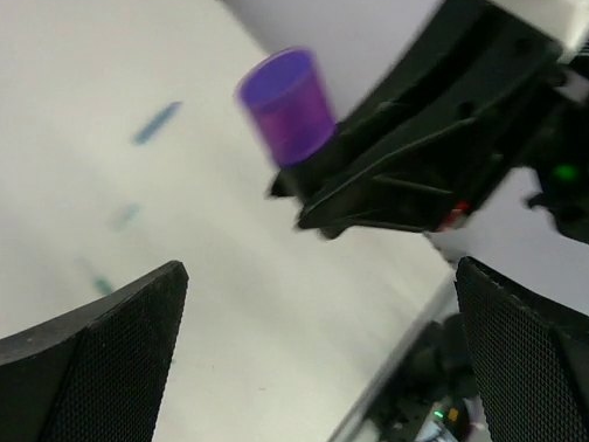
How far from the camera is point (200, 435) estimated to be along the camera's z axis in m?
0.450

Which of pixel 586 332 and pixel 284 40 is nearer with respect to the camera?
pixel 586 332

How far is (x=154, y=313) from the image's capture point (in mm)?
124

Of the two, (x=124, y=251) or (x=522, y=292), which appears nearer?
(x=522, y=292)

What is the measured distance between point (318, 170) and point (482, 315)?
0.078 meters

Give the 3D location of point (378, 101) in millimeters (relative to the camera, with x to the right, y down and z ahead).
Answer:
(36, -52, 197)

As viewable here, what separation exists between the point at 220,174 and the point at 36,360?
0.567 m

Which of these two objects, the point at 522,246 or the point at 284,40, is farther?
the point at 284,40

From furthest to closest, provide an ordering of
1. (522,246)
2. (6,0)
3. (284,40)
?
(284,40) > (522,246) > (6,0)

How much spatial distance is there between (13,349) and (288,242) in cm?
55.0

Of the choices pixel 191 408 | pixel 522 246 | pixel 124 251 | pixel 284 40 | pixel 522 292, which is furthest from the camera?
pixel 284 40

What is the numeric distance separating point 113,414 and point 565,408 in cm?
9.1

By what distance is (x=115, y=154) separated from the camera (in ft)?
1.861

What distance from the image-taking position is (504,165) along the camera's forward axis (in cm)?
21.0

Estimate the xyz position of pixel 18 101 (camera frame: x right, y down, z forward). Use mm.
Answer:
(-318, -138, 541)

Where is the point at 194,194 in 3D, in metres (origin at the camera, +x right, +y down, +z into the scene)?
(-0.127, -0.034, 0.596)

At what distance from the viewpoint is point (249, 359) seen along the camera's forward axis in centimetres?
51.6

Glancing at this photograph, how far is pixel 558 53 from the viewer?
0.569 feet

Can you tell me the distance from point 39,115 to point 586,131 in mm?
553

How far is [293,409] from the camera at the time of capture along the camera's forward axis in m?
0.510

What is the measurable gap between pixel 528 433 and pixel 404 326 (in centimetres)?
58.6

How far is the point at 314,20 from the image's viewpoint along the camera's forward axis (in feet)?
2.734

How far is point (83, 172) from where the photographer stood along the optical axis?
21.04 inches
